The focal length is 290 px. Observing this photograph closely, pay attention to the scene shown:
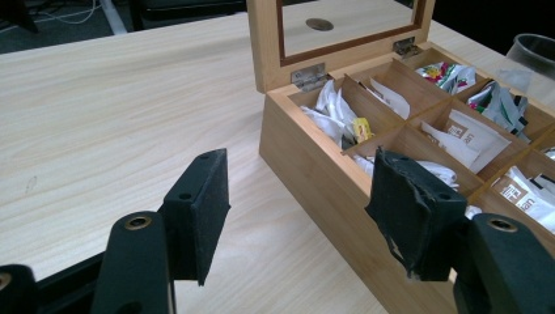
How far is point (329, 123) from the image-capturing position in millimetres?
210

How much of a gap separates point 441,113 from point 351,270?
158 mm

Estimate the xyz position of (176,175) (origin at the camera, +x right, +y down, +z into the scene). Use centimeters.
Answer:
(-9.0, 1.7, 25.2)

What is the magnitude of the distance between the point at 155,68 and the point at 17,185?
19.1 centimetres

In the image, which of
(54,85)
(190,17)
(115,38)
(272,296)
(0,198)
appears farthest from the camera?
(190,17)

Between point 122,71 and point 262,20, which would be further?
point 122,71

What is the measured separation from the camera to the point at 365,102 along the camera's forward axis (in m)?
0.24

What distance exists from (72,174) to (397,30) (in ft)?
1.11

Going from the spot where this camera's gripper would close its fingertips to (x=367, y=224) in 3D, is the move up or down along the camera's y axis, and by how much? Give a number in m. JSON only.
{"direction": "down", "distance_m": 0.036}

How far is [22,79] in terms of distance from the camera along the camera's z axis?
311mm

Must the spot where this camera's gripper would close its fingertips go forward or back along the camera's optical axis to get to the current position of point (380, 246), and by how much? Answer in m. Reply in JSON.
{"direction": "forward", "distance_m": 0.066}

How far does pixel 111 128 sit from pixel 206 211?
0.25 metres

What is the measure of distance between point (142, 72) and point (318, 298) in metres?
0.32

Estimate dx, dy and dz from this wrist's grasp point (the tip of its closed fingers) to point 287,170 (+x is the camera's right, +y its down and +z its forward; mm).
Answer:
(-1, 4, 131)

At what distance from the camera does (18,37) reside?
55.21 inches

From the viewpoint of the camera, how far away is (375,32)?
28.2 cm

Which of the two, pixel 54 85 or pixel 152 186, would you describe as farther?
pixel 54 85

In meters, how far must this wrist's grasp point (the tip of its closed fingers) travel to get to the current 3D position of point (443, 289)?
0.11

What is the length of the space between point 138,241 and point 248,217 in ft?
0.58

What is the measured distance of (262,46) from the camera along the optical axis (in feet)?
0.69

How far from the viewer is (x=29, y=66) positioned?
32.7cm

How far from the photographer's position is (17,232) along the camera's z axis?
0.20 metres

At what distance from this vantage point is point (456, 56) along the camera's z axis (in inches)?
12.07

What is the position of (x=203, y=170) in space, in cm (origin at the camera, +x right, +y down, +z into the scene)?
(-2.2, 0.4, 8.4)

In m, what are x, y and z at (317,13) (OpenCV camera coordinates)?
(0.074, -0.265, 0.522)

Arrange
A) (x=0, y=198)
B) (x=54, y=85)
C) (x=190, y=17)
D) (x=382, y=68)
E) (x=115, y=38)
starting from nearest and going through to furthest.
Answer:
(x=0, y=198)
(x=382, y=68)
(x=54, y=85)
(x=115, y=38)
(x=190, y=17)
